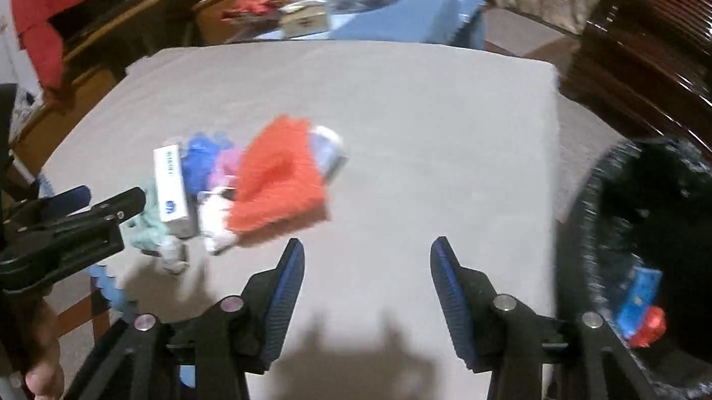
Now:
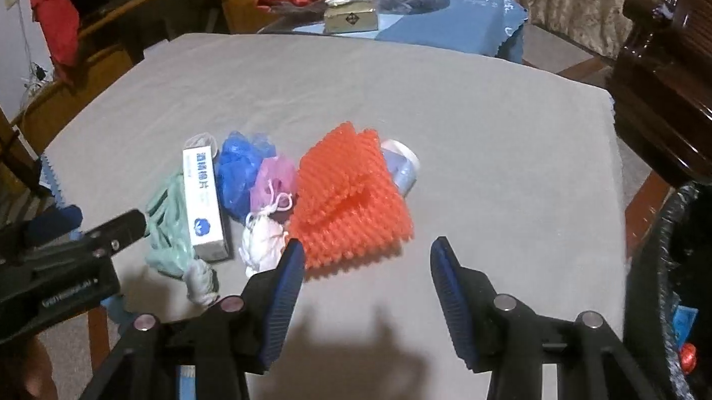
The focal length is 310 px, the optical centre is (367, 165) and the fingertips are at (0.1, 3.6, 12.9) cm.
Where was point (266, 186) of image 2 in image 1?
[218, 171]
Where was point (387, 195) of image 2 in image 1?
[310, 169]
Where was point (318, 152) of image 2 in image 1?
[258, 140]
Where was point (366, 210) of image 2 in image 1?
[292, 183]
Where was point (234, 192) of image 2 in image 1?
[196, 180]
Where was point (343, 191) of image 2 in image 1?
[275, 169]
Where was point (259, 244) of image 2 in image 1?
[210, 216]
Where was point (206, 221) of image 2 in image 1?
[173, 202]
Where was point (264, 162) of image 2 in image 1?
[220, 154]
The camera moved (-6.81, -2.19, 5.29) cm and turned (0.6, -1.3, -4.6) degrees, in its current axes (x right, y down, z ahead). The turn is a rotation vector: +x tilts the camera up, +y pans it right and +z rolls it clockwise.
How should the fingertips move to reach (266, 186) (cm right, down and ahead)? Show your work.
Match in image 1: (218, 171)
Lens distortion: too large to triangulate
Estimated depth ≈ 28.3 cm
Right of the camera ≈ -9.7 cm
Down from the camera ≈ 2.0 cm
Offset = (right, down, depth) - fingertips = (-9.7, 2.0, 28.3) - (0.1, 3.6, 12.9) = (-9.8, -1.6, 15.4) cm
Is that point where the fingertips would close? no
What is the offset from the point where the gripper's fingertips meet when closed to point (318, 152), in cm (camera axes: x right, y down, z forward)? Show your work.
Match in image 1: (258, 140)
Lens distortion: too large to triangulate
Estimated depth ≈ 28.3 cm
Right of the camera ≈ -4.6 cm
Down from the camera ≈ -1.1 cm
Offset = (right, down, depth) - fingertips = (-4.6, -1.1, 28.3) - (0.1, 3.6, 12.9) = (-4.7, -4.7, 15.4) cm
Is that point where the fingertips would close? no
